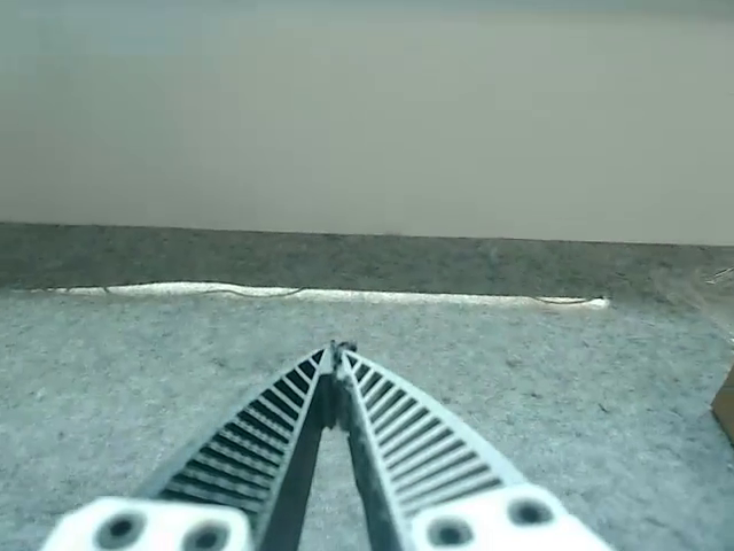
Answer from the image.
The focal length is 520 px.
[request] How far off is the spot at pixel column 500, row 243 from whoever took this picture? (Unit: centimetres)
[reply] 50.1 centimetres
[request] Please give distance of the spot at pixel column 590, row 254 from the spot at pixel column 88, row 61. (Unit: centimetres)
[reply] 47.0 centimetres
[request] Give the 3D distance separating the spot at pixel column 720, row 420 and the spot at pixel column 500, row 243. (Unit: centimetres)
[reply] 23.5 centimetres
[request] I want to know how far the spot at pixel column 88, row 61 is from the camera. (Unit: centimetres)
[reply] 42.3 centimetres
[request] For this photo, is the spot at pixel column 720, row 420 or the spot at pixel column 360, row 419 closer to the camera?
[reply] The spot at pixel column 360, row 419
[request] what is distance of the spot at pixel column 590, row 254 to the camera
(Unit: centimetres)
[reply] 49.1 centimetres
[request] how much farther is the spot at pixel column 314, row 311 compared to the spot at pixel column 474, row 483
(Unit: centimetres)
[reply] 32.0 centimetres
